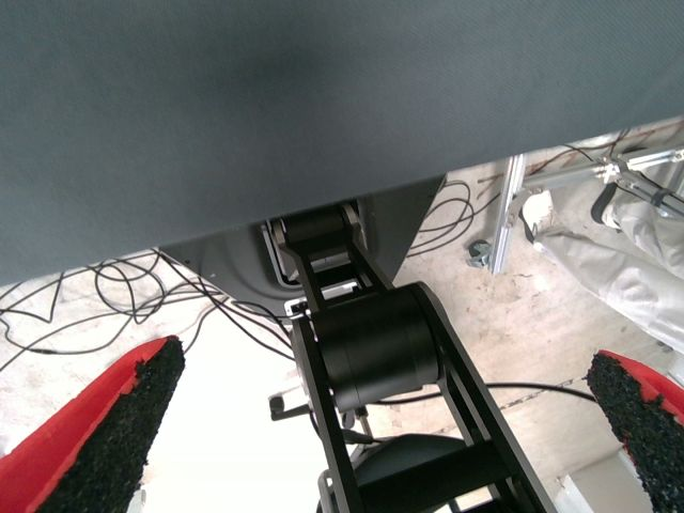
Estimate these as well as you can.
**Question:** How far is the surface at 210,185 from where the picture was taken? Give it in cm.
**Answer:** I'd estimate 15.1 centimeters.

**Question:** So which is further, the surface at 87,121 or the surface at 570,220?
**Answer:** I'd go with the surface at 570,220.

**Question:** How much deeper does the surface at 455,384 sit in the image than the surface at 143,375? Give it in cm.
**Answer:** Estimated 35.4 centimeters.

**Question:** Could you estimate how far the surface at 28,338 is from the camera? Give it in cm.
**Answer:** Around 107.9 centimeters.

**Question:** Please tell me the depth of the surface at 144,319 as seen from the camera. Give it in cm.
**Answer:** Close to 113.8 centimeters.

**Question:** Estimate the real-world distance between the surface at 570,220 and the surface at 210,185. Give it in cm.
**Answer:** Around 152.0 centimeters, point to point.

